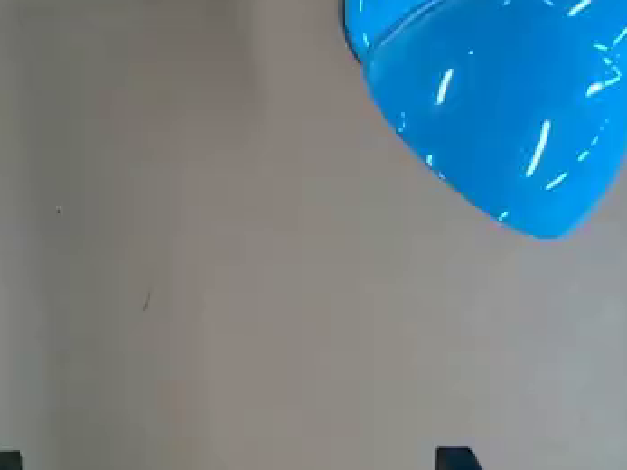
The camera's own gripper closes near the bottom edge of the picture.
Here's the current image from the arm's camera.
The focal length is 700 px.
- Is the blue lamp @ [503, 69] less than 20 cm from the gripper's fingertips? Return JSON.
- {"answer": true}
